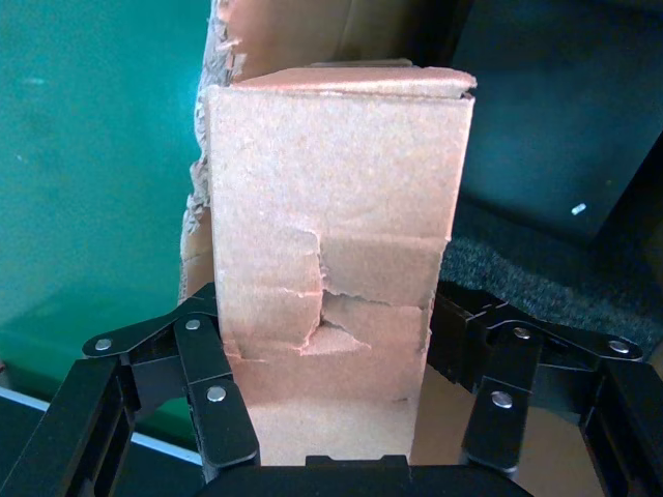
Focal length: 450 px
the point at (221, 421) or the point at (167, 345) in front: point at (221, 421)
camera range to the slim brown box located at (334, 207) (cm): 10.7
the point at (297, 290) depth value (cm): 11.5
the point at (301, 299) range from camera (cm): 11.6
